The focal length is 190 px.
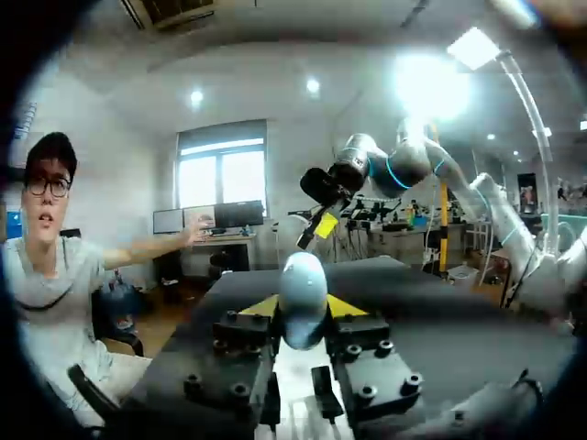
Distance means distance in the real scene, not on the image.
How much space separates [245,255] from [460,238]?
2.45 metres

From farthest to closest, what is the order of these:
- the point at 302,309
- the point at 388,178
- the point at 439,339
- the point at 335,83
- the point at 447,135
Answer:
1. the point at 447,135
2. the point at 335,83
3. the point at 388,178
4. the point at 439,339
5. the point at 302,309

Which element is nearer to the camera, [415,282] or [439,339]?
[439,339]

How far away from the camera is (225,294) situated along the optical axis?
1.605 ft

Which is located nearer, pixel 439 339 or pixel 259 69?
pixel 439 339

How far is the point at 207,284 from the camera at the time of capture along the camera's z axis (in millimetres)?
2411

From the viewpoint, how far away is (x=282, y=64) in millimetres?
1791

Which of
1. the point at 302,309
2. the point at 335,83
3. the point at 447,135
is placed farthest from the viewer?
the point at 447,135

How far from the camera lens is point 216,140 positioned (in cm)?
264.3

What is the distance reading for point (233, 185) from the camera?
278.9cm

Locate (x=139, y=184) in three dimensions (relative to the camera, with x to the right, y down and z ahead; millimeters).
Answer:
(-2359, -574, 2027)

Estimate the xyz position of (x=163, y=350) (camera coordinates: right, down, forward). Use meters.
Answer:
(-0.238, 0.218, 0.213)

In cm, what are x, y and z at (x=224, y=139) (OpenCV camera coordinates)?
(-122.1, -132.7, 265.4)

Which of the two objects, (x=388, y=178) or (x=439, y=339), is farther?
(x=388, y=178)

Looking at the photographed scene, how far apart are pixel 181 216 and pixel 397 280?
266.5 centimetres

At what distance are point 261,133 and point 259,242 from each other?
166.1cm

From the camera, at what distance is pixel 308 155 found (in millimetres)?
2802

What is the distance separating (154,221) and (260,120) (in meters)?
2.24

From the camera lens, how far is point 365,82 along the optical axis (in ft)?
6.97

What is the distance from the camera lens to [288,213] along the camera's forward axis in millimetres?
2811

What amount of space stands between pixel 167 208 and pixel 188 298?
1.50 metres

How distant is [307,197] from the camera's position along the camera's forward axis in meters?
2.82

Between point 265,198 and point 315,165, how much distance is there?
891 millimetres
